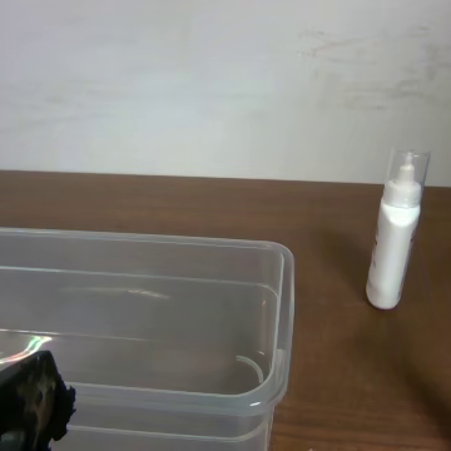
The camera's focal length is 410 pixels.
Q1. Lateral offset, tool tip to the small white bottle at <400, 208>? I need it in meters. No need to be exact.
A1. 0.11 meters to the right

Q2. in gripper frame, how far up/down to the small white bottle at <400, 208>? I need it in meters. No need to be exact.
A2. 0.05 meters down

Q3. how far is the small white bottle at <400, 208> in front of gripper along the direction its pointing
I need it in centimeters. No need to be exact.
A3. around 23 centimeters

